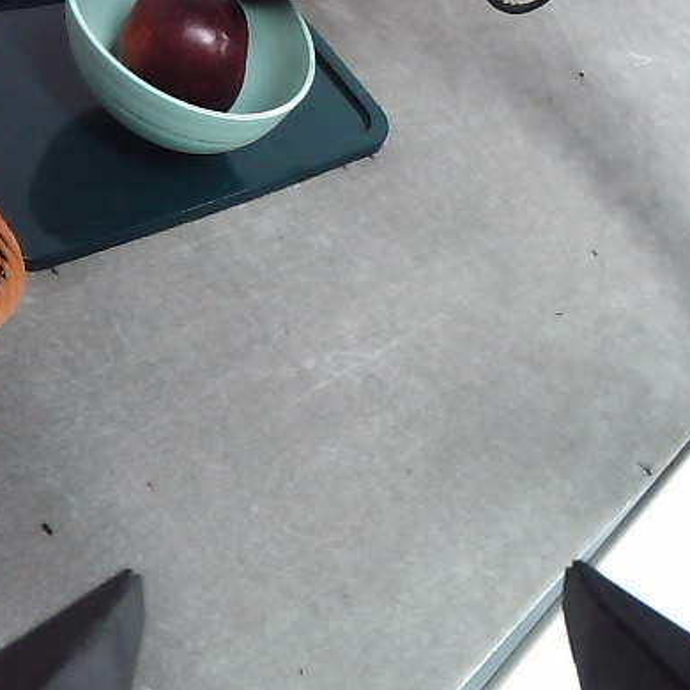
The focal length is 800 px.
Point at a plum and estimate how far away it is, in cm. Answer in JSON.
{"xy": [190, 38], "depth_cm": 38.1}
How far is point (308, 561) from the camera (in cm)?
34.7
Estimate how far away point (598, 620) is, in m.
0.104
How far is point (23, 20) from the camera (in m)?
0.428
